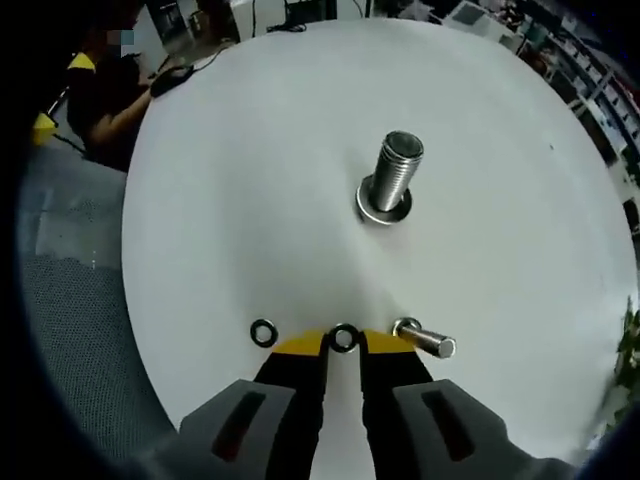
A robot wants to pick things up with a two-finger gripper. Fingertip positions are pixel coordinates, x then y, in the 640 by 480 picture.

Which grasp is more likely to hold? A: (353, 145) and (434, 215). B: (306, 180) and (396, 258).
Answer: A

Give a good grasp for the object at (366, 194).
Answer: [[360, 172], [419, 185]]

